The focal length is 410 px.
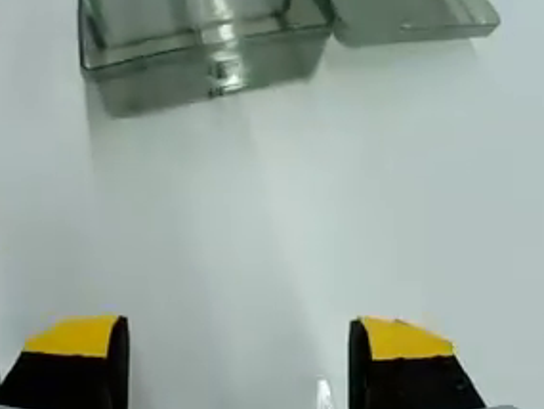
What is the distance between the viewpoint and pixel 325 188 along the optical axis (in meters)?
0.191

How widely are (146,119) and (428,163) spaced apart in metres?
0.148

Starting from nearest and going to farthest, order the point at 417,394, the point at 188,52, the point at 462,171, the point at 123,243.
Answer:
the point at 417,394, the point at 188,52, the point at 123,243, the point at 462,171

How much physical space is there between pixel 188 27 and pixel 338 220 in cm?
13.6

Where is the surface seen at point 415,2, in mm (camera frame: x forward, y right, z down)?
(200, 85, -111)

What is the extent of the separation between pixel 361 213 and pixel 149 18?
14.9 cm

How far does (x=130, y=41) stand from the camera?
0.671 feet

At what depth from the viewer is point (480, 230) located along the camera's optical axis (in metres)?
0.192

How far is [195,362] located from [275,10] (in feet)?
0.633

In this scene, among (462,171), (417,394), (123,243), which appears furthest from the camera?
(462,171)

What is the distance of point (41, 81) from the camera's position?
194mm

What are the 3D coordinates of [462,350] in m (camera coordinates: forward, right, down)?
(0.173, 0.093, 0.074)

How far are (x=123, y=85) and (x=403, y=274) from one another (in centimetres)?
15.4

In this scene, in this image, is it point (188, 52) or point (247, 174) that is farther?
point (247, 174)

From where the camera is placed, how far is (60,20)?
208 millimetres

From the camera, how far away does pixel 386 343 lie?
0.093 m

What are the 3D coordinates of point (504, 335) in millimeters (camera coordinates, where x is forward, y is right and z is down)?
(177, 120, 72)

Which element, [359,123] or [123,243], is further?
[359,123]

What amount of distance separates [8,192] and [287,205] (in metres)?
0.141

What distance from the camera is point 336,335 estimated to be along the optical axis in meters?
0.172

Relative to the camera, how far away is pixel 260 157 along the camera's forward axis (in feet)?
0.634

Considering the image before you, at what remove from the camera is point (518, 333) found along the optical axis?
177mm

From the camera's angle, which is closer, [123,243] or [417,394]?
[417,394]
